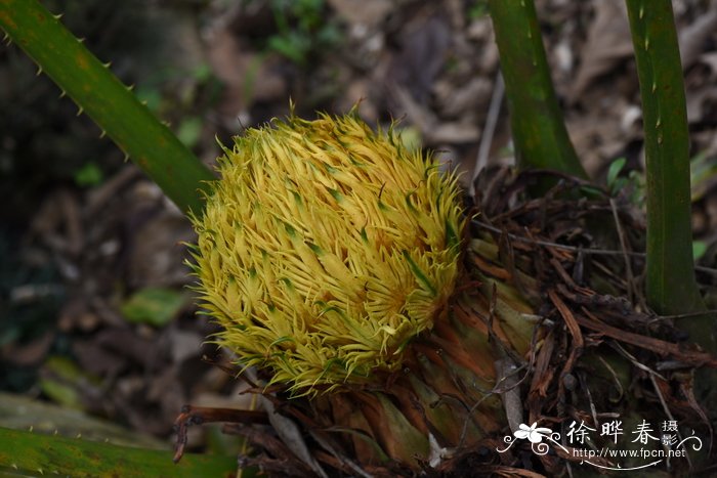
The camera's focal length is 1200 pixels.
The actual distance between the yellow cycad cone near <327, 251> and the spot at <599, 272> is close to 23 centimetres.
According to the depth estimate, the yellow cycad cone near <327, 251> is 70 centimetres from the camera.
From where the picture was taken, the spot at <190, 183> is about 81 centimetres away.
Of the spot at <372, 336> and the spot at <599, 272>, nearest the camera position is the spot at <372, 336>.
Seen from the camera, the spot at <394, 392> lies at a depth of 74 centimetres.
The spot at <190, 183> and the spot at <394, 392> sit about 20 centimetres from each other.
